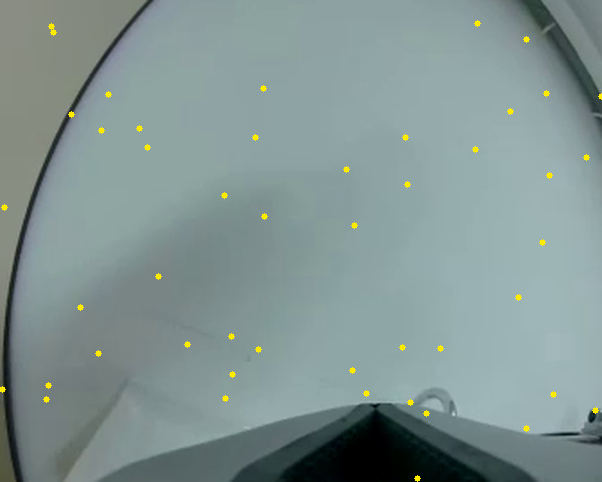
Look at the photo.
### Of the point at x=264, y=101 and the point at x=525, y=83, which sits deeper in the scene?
point at x=525, y=83

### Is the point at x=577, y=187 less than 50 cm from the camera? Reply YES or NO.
NO

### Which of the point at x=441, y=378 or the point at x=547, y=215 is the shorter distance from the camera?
point at x=441, y=378

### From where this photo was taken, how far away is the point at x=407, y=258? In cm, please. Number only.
58

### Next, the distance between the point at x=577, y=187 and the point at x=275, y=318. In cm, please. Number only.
137

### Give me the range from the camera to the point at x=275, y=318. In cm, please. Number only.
50

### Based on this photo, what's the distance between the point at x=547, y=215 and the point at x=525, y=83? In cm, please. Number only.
55

